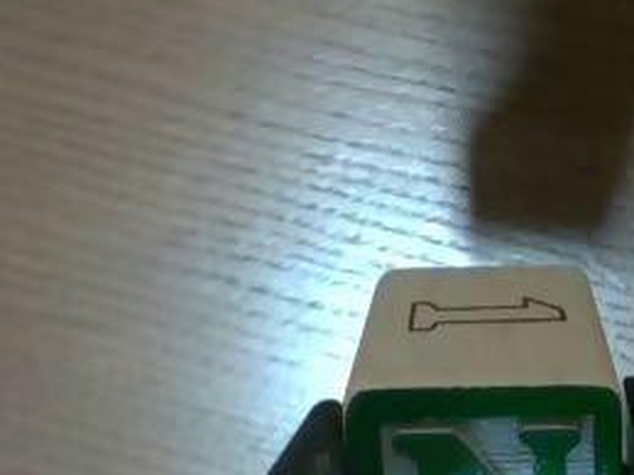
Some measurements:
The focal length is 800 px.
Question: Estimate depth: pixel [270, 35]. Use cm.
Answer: ~13.8 cm

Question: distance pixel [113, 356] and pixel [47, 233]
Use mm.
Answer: ~28 mm

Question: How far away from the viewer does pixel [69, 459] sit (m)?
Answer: ~0.187 m

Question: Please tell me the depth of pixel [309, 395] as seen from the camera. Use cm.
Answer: ~16.3 cm

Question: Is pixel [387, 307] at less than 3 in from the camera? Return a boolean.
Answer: False

